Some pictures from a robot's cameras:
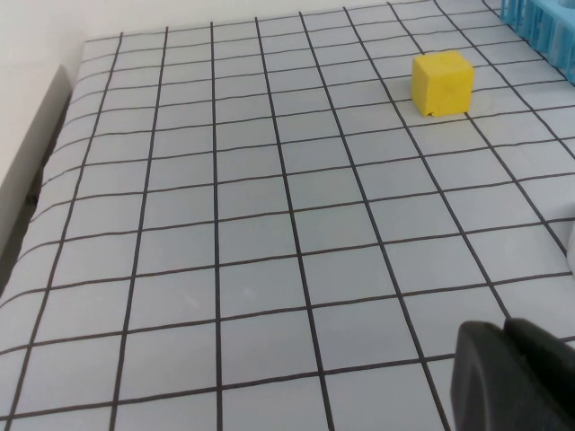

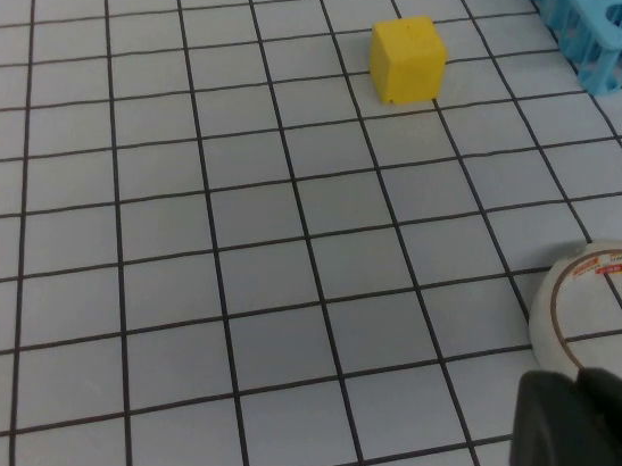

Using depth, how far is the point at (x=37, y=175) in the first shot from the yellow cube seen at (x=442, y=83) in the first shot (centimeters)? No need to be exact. 38 centimeters
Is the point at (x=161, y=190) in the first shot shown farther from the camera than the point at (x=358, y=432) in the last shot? yep
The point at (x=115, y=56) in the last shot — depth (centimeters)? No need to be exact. 47 centimeters
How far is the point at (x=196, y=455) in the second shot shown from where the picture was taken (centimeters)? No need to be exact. 31 centimeters
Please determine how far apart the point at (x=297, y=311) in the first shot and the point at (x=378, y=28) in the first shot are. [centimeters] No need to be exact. 41 centimeters
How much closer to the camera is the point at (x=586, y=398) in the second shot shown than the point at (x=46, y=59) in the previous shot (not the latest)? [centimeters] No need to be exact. 55 centimeters
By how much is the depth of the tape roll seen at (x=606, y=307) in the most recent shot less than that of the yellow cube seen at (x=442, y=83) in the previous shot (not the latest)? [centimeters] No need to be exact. 7 centimeters
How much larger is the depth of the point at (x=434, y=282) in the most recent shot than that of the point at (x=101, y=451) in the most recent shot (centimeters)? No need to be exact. 6 centimeters
